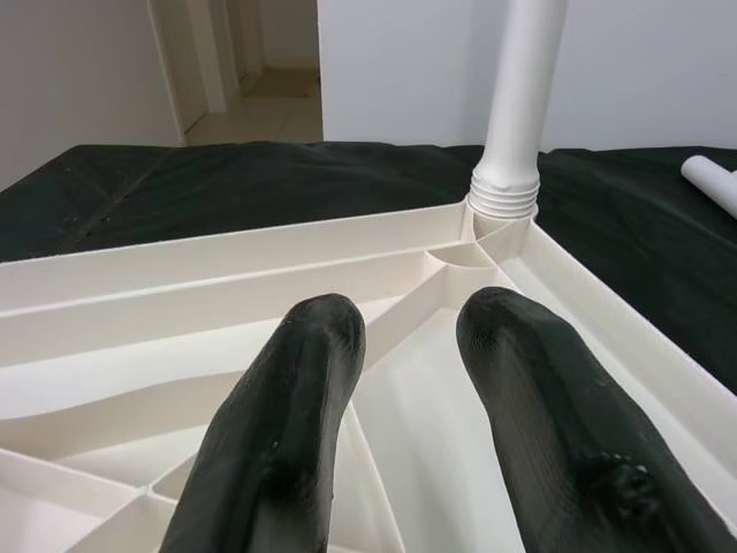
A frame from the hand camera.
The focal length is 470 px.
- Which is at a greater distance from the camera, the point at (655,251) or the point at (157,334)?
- the point at (655,251)
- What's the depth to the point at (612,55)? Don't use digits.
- four hundred twenty-nine millimetres
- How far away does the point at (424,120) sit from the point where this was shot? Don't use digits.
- four hundred forty-two millimetres
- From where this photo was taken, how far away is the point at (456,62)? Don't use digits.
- four hundred sixteen millimetres
